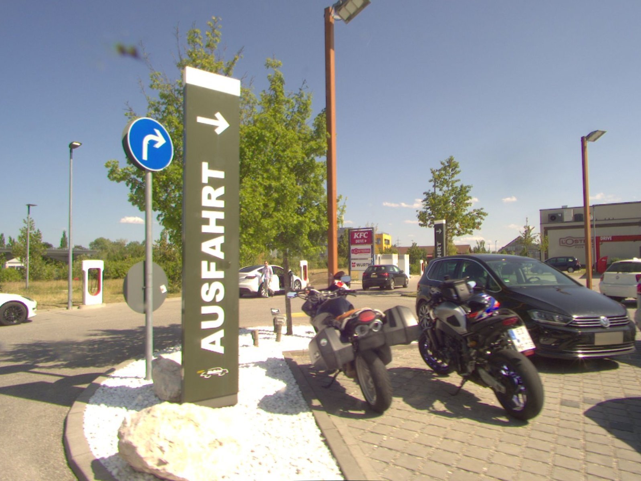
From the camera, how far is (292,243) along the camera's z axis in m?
7.12

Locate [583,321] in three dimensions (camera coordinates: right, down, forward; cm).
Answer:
(341, 101, 491)

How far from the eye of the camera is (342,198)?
7854 mm

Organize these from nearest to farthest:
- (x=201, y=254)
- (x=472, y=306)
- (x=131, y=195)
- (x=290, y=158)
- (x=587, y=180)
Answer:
(x=201, y=254) → (x=472, y=306) → (x=131, y=195) → (x=290, y=158) → (x=587, y=180)

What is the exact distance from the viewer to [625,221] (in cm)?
5456

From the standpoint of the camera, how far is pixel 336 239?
7.10 metres

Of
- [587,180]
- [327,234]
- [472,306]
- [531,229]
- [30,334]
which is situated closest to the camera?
[472,306]

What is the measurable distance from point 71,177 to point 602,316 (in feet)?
57.1

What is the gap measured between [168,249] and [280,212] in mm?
42835

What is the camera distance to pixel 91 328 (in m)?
9.77

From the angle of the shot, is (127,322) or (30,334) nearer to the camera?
(30,334)

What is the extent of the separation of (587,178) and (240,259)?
607 inches

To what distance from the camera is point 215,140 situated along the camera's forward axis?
3.75 meters

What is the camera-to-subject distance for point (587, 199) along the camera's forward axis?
14.4 metres

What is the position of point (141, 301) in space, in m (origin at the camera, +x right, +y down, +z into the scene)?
(-7.89, 2.60, 17.73)

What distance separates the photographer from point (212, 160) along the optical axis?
3.75 meters

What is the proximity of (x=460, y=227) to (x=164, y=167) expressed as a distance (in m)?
15.5

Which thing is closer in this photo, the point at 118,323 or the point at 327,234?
the point at 327,234

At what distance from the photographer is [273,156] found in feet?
20.5

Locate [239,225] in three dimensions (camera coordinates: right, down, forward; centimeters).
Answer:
(-78, -14, 384)

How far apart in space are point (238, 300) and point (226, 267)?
32 centimetres

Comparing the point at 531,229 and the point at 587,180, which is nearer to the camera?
the point at 587,180

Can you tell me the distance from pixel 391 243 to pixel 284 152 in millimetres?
63361
